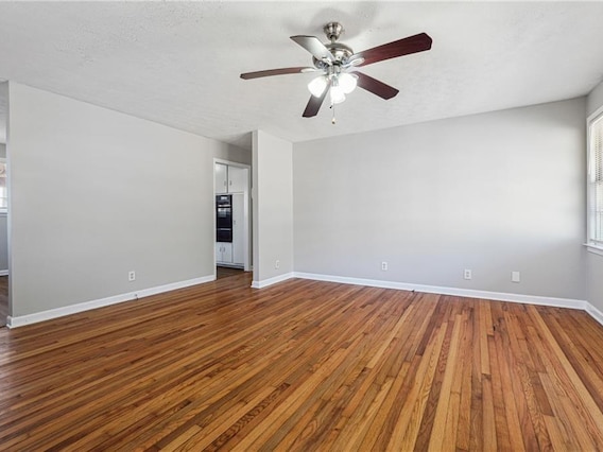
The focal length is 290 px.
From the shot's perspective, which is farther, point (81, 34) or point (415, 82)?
point (415, 82)

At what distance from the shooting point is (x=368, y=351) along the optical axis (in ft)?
7.85

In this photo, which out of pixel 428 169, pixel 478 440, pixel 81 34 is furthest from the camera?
pixel 428 169

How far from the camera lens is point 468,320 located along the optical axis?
9.92 feet

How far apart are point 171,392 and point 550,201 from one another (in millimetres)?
4416

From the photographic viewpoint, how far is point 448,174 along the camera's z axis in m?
4.04

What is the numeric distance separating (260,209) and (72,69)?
2659 millimetres

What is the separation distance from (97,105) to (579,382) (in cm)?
535

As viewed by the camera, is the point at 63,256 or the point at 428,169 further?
the point at 428,169

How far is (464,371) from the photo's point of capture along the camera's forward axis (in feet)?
6.69

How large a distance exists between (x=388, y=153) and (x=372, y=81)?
8.01ft

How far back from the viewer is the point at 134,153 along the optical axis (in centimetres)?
409

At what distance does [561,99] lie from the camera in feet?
10.8

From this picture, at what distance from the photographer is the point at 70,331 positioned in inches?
116

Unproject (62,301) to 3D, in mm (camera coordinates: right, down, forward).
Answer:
(-2714, 866, 3418)

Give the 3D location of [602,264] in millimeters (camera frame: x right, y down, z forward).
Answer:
(3114, 401, 2837)

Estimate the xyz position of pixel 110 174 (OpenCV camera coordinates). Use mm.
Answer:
(-2456, -666, 3860)

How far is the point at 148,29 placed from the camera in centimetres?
212

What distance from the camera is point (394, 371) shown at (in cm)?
207

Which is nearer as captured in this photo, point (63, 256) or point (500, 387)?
point (500, 387)

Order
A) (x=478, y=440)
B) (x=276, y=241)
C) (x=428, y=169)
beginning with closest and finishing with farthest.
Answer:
1. (x=478, y=440)
2. (x=428, y=169)
3. (x=276, y=241)

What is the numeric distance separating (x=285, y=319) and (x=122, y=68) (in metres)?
2.90

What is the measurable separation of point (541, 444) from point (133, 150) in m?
4.90
